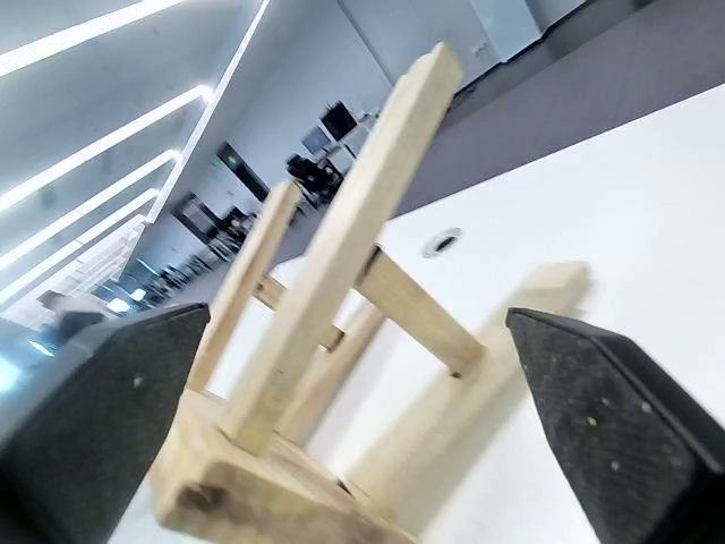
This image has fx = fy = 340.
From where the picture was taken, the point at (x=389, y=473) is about 215 millimeters away.
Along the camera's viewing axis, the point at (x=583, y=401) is 67 millimeters out.
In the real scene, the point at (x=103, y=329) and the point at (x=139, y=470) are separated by 31 millimeters, point to point.
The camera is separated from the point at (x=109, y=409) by 62 millimeters.
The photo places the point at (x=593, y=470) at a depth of 66 millimeters.
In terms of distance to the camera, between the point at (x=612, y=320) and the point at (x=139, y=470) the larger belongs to the point at (x=612, y=320).
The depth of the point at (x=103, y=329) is 65 millimeters.
